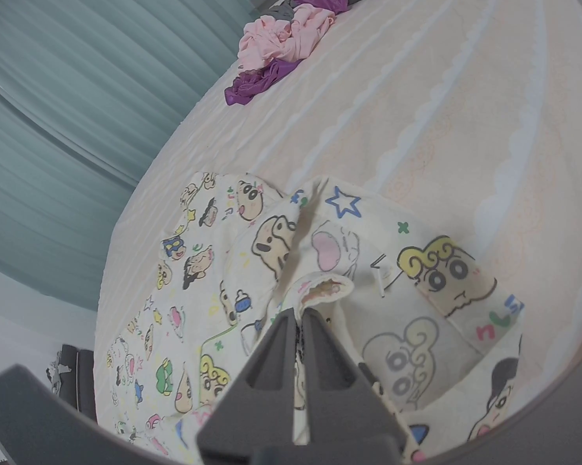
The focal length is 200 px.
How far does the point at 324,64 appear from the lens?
25.1 cm

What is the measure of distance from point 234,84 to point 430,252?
1.743 feet

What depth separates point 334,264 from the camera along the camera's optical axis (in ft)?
0.448

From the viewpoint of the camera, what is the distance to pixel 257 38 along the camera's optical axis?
333 mm

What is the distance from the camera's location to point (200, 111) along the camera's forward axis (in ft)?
2.347

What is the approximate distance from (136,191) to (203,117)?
0.738 metres

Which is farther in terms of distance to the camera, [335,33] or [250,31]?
[250,31]

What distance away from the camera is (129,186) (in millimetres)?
1302

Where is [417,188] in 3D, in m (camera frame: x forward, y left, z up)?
(0.116, -0.083, 0.027)

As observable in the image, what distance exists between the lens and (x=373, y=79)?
0.178 m

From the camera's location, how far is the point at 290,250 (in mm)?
142

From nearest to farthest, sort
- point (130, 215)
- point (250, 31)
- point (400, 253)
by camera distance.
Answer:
1. point (400, 253)
2. point (250, 31)
3. point (130, 215)

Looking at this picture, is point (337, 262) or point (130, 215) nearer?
point (337, 262)

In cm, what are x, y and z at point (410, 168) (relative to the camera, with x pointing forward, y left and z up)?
(12.3, -8.4, 4.3)

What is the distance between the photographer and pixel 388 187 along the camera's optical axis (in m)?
0.129

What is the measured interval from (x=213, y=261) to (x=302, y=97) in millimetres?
246

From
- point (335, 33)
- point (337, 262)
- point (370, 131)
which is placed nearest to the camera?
point (337, 262)

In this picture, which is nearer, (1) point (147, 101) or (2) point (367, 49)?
(2) point (367, 49)

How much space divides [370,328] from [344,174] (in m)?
0.115

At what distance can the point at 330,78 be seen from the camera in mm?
227

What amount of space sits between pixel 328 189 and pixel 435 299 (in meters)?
0.096

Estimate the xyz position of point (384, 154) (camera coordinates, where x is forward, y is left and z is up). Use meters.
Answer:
(0.140, -0.073, 0.060)
